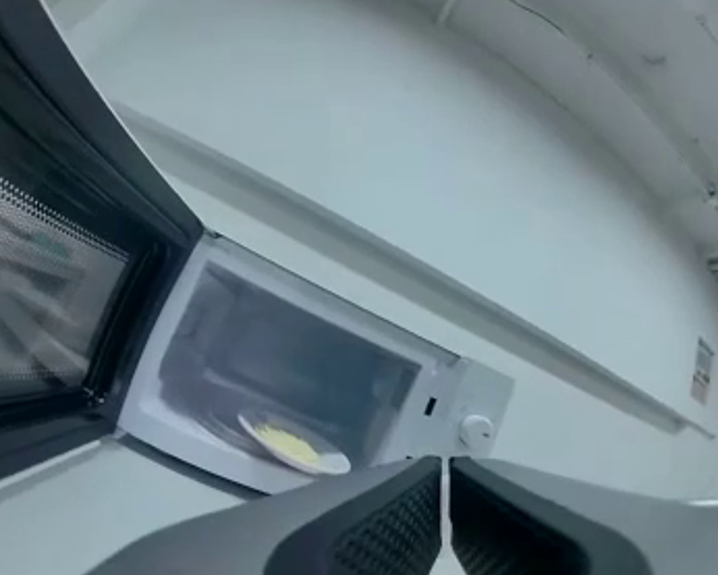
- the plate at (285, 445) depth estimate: 0.34 m.
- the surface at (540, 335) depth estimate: 1.51 m.
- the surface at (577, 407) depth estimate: 1.51 m.
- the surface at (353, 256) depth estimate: 1.51 m.
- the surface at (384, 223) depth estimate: 1.43 m.
